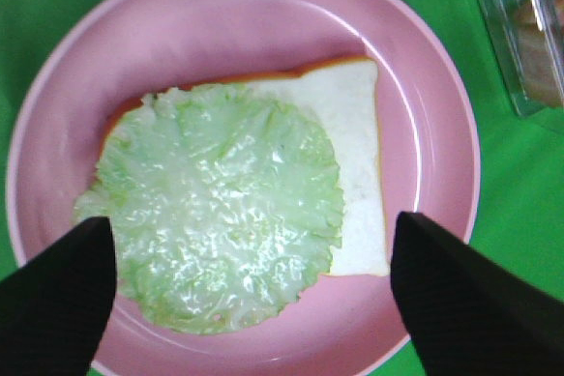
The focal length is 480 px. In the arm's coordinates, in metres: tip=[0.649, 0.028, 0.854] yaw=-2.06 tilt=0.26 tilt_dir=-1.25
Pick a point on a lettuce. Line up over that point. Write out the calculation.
Lettuce: pixel (222, 211)
Where the gripper would land: (212, 161)
Offset right in the image: about 0.005 m
Offset up in the image: about -0.024 m
Image right, in the arm's axes = (cos(yaw), sin(yaw)) = (cos(-2.06), sin(-2.06)) = (-0.470, -0.883)
Image up, in the arm's axes = (-sin(yaw), cos(yaw)) = (0.883, -0.470)
Move = offset right * image right + offset up * image up = 0.005 * (-0.470, -0.883) + (-0.024) * (0.883, -0.470) = (-0.024, 0.007) m
Goal = tip + move = (0.649, 0.028) + (-0.024, 0.007) = (0.625, 0.035) m
Distance to move = sqrt((-0.024)^2 + 0.007^2) = 0.025 m
Lined up before moving (within 0.02 m)? 0.025 >= 0.02, so no
